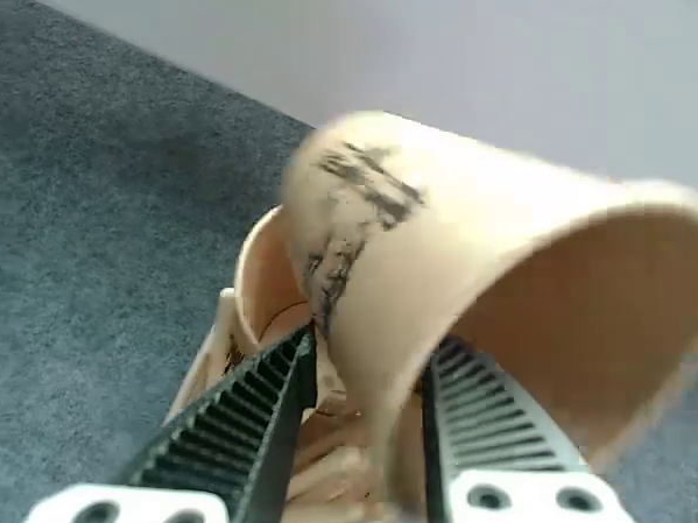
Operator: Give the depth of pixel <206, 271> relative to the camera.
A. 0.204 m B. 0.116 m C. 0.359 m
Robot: C. 0.359 m
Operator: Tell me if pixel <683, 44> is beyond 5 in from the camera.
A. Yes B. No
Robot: A. Yes
